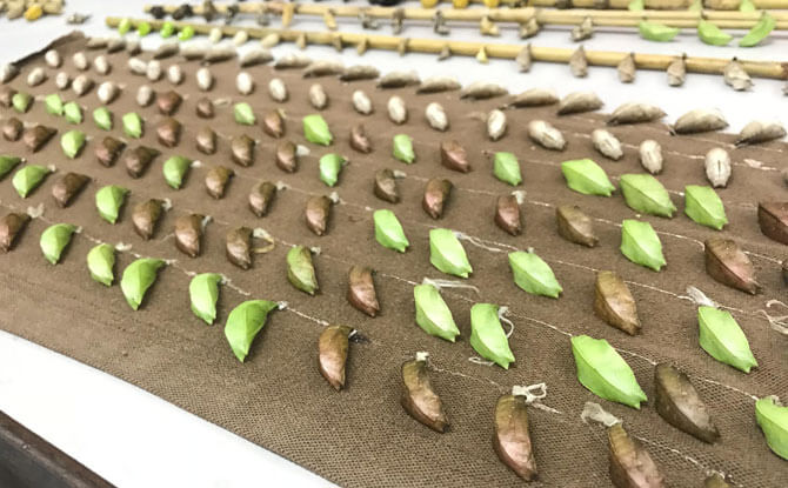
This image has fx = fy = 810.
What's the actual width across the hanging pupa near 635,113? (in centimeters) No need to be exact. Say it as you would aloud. one centimetre
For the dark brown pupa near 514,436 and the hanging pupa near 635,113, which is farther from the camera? the hanging pupa
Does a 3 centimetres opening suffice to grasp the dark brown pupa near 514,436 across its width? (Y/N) Y
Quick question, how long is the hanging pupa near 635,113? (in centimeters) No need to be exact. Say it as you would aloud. three centimetres
